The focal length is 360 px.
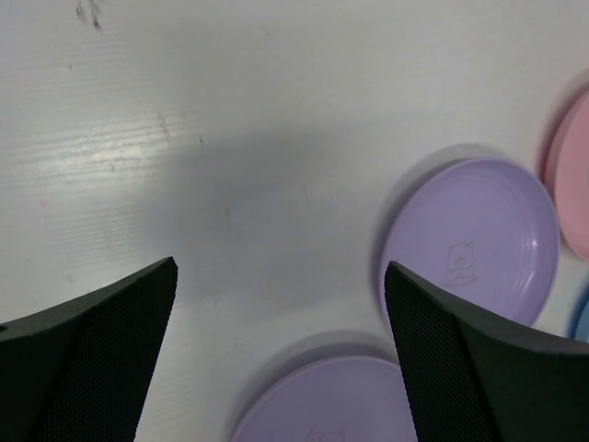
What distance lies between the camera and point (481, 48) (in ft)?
1.021

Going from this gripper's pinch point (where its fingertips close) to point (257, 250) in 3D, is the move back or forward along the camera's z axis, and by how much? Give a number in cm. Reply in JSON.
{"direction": "forward", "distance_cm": 13.0}

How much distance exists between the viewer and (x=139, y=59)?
235 millimetres

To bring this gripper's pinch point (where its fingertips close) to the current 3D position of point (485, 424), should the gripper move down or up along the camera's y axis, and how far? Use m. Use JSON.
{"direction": "down", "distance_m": 0.023}

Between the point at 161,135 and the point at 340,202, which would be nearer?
the point at 161,135

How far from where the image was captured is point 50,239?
0.236m

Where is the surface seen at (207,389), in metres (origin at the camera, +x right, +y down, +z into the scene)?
(-0.069, 0.133, 0.286)

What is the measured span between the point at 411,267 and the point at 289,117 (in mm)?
171

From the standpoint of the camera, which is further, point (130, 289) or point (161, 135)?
point (161, 135)

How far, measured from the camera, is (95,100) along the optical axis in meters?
0.231

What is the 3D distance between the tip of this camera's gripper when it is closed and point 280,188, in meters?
0.135

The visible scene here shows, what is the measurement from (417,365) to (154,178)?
0.208 m

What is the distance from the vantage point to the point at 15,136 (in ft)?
0.728

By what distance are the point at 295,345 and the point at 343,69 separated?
22.7 centimetres

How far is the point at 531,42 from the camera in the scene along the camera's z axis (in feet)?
1.069

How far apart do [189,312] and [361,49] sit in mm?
242

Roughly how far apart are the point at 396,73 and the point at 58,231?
10.89 inches

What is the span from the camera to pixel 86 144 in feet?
0.767

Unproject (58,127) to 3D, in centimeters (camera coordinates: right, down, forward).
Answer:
(-15.0, -6.1, 22.8)

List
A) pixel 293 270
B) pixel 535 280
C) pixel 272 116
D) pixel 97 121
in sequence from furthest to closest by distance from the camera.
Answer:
pixel 535 280 > pixel 293 270 > pixel 272 116 > pixel 97 121

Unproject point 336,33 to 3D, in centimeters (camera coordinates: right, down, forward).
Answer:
(3.3, -14.4, 27.1)

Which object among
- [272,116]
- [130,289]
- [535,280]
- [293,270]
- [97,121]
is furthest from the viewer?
[535,280]

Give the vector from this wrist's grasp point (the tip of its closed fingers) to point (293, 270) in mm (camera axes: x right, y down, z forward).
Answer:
(6, 20, 142)

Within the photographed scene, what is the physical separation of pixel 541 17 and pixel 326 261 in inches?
11.70

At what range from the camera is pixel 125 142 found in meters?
0.240

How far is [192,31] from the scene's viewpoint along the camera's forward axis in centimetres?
24.2
